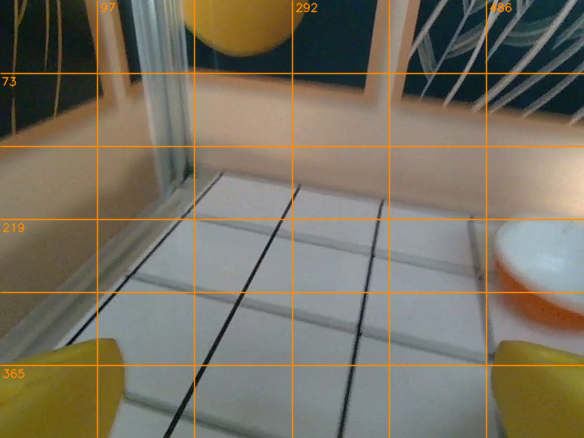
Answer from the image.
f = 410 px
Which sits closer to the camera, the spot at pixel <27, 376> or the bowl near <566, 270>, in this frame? the spot at pixel <27, 376>
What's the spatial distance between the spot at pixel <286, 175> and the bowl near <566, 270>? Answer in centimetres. 32.2 cm
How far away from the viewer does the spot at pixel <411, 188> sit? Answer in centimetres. 49.3 cm
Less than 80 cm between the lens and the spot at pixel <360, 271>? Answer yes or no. yes
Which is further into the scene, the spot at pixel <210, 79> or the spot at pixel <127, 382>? the spot at pixel <210, 79>
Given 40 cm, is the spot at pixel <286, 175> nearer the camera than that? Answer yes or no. no
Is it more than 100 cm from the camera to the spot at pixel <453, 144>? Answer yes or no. no
